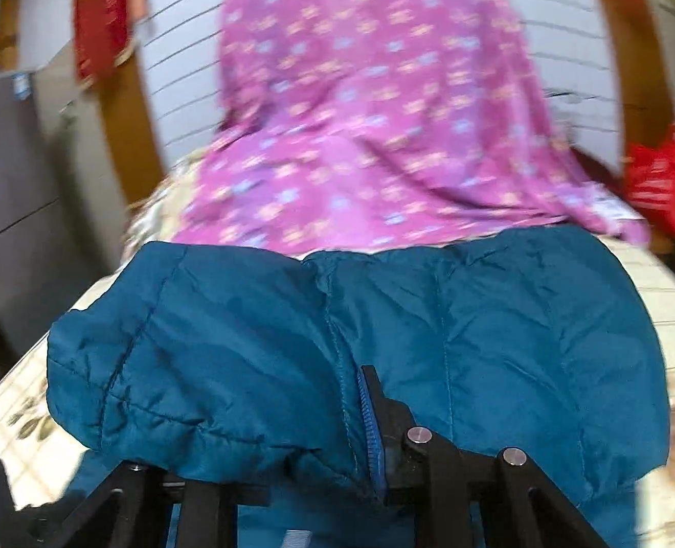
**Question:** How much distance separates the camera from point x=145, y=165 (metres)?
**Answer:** 1.112 metres

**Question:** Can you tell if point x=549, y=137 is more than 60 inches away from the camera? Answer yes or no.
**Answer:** No

